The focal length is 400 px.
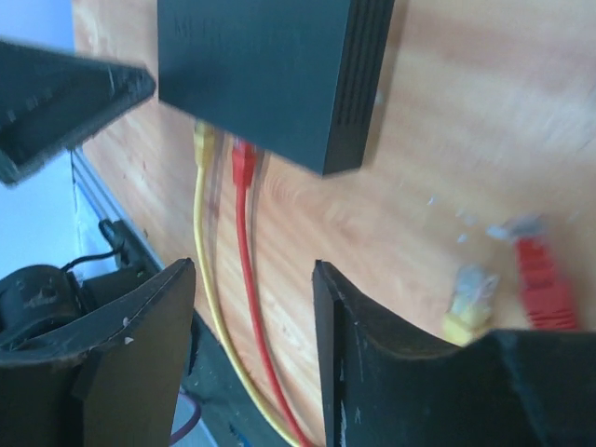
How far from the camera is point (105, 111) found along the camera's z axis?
0.632 feet

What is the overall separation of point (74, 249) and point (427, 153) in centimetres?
70.2

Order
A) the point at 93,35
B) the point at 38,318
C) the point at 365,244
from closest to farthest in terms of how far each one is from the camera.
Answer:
the point at 365,244 → the point at 38,318 → the point at 93,35

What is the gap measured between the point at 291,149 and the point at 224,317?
18.6 centimetres

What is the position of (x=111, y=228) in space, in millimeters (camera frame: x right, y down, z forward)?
(-220, 6, 453)

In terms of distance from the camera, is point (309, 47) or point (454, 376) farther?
point (309, 47)

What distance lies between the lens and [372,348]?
0.220 feet

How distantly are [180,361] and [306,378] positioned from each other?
147mm

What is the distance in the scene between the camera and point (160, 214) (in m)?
0.38

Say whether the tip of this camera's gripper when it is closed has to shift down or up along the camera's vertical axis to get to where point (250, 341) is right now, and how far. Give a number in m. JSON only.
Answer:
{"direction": "down", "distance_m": 0.071}

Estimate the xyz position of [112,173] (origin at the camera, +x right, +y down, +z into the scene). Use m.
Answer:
(-0.224, -0.060, 0.464)

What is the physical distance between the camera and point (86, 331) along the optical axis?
0.08 meters

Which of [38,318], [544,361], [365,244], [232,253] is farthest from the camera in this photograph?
[38,318]

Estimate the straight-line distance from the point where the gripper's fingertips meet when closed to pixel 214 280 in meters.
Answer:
0.18

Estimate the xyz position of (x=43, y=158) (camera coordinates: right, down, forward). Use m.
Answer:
(-0.124, -0.031, 0.183)

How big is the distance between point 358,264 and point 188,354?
0.799ft

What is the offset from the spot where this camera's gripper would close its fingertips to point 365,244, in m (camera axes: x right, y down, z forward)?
(0.050, -0.007, 0.043)

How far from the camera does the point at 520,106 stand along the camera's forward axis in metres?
0.13

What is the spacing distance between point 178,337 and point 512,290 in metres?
0.12

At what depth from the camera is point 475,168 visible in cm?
14.5

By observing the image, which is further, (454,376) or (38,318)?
(38,318)

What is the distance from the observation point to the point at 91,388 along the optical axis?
0.06 metres

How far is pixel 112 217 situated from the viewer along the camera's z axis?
0.50 metres

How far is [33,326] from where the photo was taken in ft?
1.02

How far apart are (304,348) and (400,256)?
3.98 inches

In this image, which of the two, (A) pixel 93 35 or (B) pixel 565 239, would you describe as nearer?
(B) pixel 565 239

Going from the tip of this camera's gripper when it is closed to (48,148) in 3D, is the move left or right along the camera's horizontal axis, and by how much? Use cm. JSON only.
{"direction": "left", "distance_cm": 10.3}
